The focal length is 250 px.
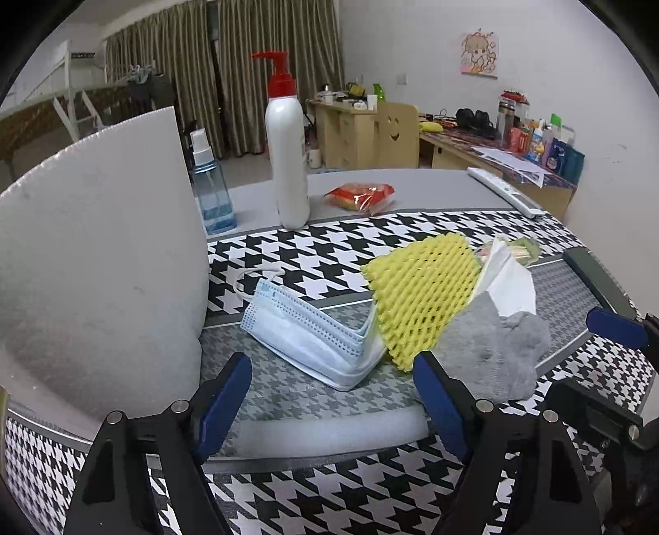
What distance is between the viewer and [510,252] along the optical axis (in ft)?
0.63

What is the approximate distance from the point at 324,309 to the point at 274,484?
0.13 meters

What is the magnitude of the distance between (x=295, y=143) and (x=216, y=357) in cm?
19.8

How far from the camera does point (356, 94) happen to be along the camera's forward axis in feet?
7.00

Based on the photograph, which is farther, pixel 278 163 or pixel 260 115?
pixel 260 115

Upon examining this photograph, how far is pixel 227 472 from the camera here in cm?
10.8

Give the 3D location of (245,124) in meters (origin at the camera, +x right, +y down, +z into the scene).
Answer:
(-1.158, -2.172, 2.753)

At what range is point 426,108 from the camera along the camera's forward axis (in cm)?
139.7

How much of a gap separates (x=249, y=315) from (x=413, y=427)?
131 millimetres

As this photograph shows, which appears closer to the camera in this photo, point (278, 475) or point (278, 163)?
point (278, 475)

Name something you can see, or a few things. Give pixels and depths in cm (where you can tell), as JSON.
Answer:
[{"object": "red snack packet", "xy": [359, 196], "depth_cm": 29.6}, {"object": "large white foam block", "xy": [95, 263]}, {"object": "pump bottle", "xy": [287, 164], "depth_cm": 22.6}, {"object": "yellow foam net", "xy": [419, 294]}, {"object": "grey sock", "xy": [494, 353], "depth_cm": 11.9}, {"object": "blue face mask", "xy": [307, 336], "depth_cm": 15.2}]

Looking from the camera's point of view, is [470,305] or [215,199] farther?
[215,199]

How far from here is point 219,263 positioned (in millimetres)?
241

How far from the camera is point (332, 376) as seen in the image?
0.14 meters

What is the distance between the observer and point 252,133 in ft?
9.34

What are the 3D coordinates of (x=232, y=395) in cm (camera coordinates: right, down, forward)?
(-3.8, 4.2, 8.6)

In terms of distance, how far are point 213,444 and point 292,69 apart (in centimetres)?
375.4

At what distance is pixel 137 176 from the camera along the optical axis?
0.08 metres
